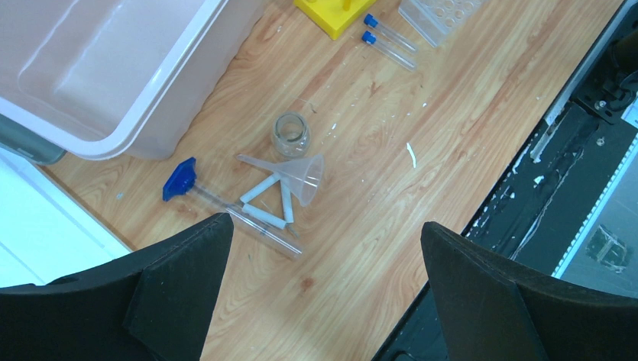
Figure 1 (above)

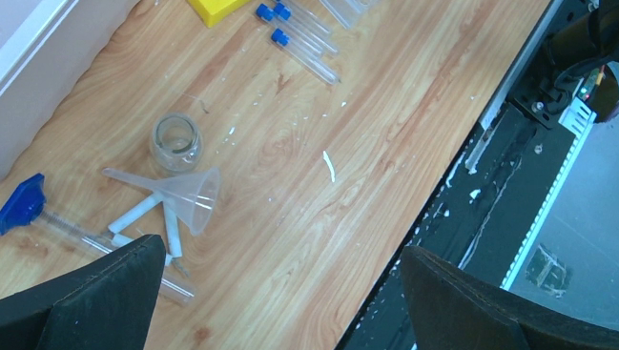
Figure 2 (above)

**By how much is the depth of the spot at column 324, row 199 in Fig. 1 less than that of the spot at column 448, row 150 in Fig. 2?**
2.8 in

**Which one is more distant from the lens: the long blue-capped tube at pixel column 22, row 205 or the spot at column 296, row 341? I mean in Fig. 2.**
the spot at column 296, row 341

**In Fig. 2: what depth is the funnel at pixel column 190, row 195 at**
14.1 in

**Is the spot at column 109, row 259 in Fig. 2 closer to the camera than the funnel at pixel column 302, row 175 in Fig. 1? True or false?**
true

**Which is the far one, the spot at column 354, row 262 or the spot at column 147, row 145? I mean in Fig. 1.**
the spot at column 354, row 262

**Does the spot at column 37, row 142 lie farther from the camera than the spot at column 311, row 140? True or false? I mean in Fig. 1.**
false

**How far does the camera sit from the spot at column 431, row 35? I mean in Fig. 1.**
17.8 in

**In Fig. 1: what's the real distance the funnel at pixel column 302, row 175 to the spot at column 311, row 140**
2.7 in

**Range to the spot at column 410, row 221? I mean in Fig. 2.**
17.7 in

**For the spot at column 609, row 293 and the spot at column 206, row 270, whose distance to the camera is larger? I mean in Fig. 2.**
the spot at column 609, row 293

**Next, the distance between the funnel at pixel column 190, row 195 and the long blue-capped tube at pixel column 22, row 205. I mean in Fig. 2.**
5.2 in

